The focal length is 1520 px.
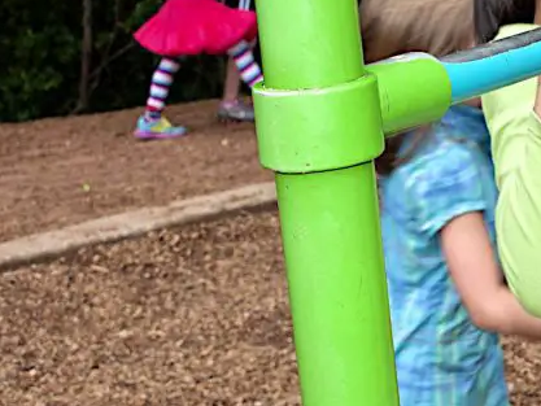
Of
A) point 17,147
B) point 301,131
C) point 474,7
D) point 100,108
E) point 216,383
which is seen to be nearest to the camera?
point 301,131

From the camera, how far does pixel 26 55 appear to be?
10517mm

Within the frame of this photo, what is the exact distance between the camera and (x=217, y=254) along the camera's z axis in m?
4.31

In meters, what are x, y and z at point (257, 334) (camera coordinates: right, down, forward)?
(-0.03, 0.31, 3.70)

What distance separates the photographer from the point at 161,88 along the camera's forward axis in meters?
6.31

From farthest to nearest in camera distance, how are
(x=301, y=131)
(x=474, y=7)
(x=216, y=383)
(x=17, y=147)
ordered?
1. (x=17, y=147)
2. (x=216, y=383)
3. (x=474, y=7)
4. (x=301, y=131)

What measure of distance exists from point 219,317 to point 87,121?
3.30 meters

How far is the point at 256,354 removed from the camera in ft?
11.7

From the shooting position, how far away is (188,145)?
20.0ft

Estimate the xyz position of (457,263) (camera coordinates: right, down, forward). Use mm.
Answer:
(226, 74, 1838)

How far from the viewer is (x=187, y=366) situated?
3544 mm

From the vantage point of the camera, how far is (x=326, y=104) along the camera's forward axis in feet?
2.72

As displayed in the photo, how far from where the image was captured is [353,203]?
2.80ft

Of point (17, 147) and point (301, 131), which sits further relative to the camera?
point (17, 147)

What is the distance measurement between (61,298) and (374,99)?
10.7 feet

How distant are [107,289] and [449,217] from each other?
2348 millimetres

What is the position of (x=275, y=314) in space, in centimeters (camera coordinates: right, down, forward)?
(1, 28, 382)

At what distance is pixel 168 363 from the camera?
3576mm

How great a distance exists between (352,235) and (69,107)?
9.74 meters

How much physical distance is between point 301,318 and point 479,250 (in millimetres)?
993

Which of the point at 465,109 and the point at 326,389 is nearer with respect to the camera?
the point at 326,389

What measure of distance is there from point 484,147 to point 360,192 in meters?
1.09

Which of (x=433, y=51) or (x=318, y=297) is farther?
(x=433, y=51)
